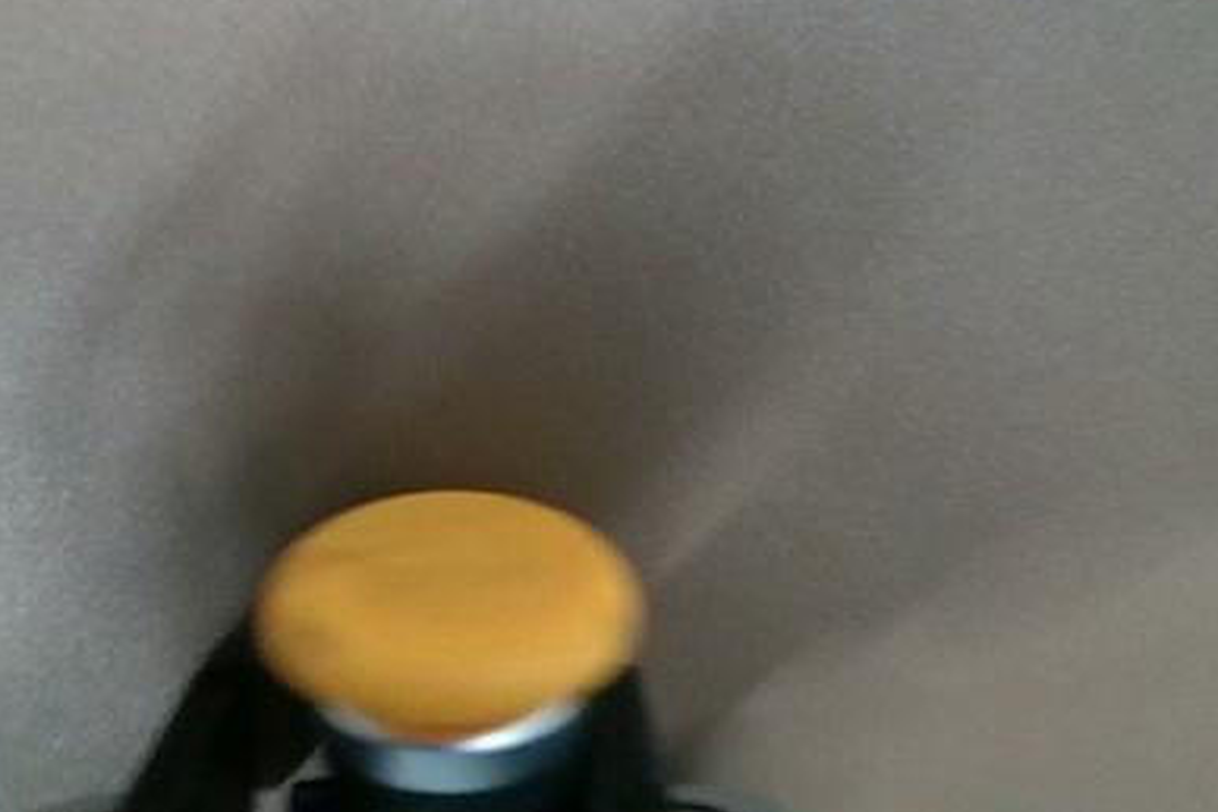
Estimate the actual length of the yellow-capped button @ [445, 612]. Give it in m. Digits only.
0.04
Depth reading at the yellow-capped button @ [445, 612]? Give it in m. Digits only.
0.13
